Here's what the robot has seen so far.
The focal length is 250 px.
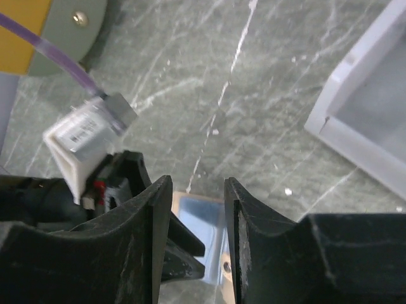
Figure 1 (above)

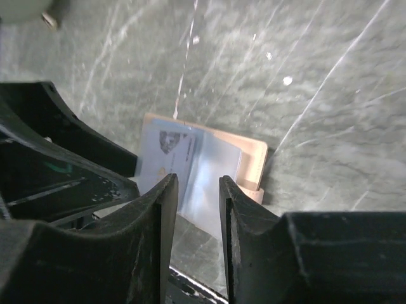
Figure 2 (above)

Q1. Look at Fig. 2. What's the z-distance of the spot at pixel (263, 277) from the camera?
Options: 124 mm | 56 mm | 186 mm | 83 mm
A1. 56 mm

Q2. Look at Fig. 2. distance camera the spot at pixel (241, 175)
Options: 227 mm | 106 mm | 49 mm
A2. 227 mm

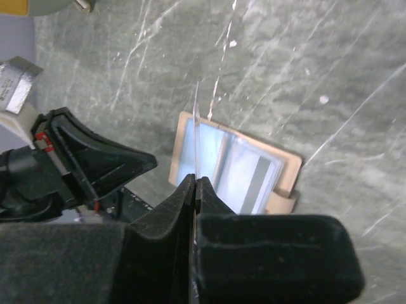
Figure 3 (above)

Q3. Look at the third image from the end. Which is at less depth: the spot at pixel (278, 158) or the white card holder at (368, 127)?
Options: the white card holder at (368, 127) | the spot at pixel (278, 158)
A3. the white card holder at (368, 127)

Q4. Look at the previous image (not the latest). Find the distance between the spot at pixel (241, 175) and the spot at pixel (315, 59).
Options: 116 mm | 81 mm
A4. 116 mm

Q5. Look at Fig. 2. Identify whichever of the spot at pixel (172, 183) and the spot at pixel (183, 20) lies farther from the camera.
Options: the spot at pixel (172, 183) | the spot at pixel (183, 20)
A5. the spot at pixel (183, 20)

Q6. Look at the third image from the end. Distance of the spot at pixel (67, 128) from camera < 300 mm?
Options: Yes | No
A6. Yes

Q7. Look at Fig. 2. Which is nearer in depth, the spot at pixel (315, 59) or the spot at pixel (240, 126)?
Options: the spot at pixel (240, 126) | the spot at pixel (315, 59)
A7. the spot at pixel (315, 59)

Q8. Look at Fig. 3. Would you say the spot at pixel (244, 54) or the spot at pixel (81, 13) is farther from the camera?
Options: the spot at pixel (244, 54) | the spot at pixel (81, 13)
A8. the spot at pixel (81, 13)

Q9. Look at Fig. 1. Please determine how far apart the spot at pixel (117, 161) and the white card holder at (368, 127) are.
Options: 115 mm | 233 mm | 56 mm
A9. 233 mm

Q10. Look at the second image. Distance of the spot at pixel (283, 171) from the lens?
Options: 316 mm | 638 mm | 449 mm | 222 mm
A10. 222 mm

